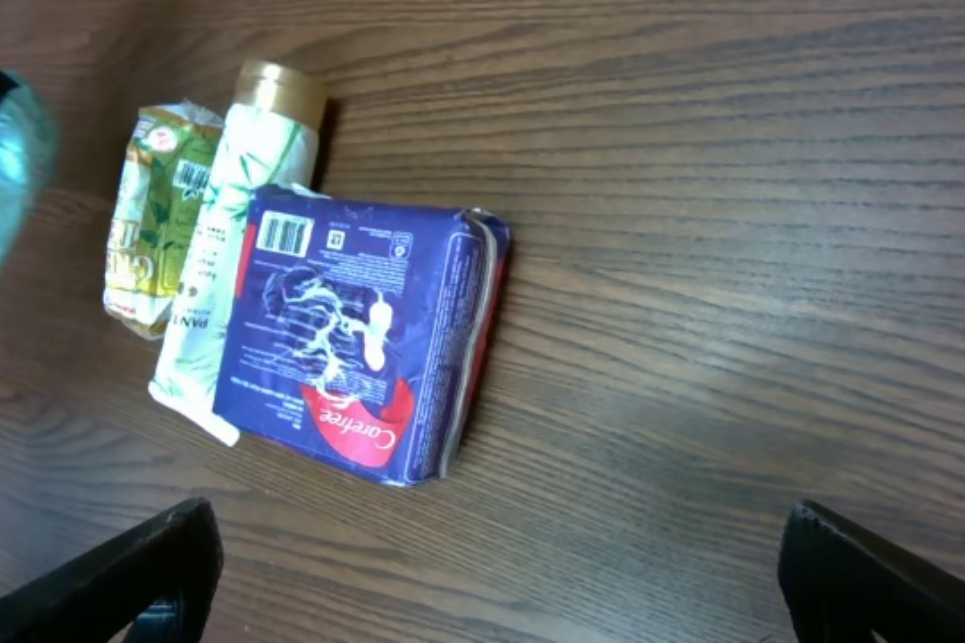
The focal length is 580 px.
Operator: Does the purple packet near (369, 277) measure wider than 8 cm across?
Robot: Yes.
